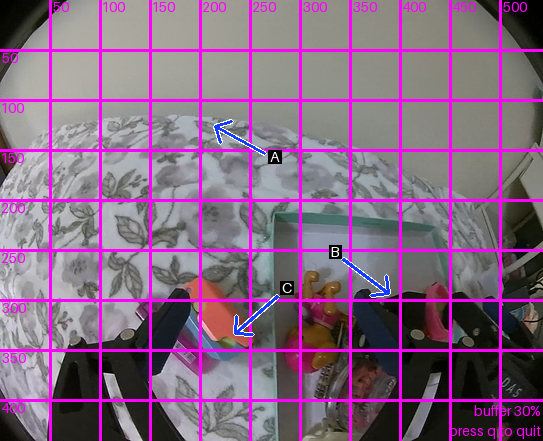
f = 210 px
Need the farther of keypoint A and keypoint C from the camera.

keypoint A

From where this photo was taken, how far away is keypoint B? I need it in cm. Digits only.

19.5

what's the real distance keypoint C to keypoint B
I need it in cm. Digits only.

16.4

